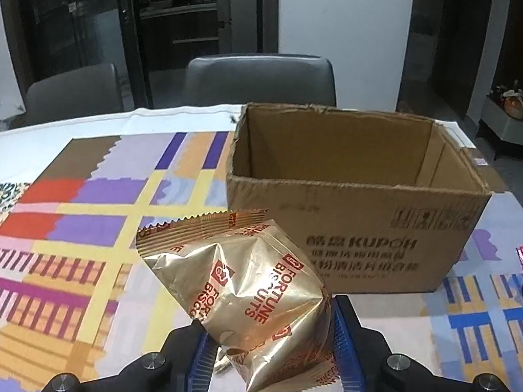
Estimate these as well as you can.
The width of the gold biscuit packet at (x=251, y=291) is 3.9 centimeters.
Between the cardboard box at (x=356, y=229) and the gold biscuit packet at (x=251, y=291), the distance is 18.6 centimeters.
